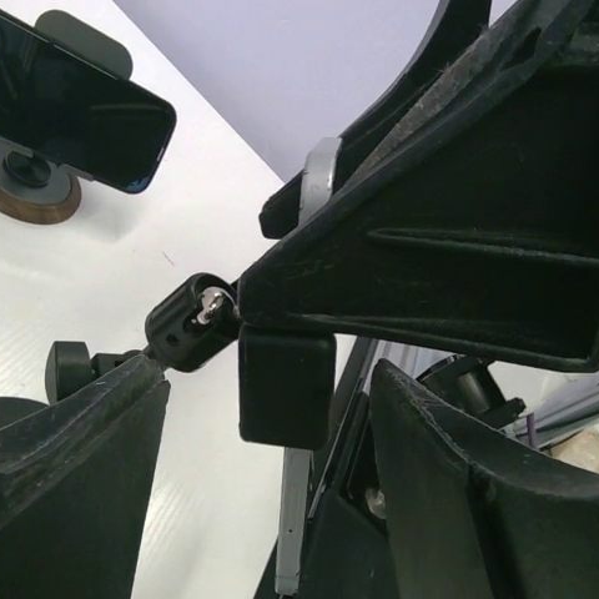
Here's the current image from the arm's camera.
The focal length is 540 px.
Input: I want to know the distance between the gripper fingertips and the black phone. [mm] Format: JSON
Output: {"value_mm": 304}
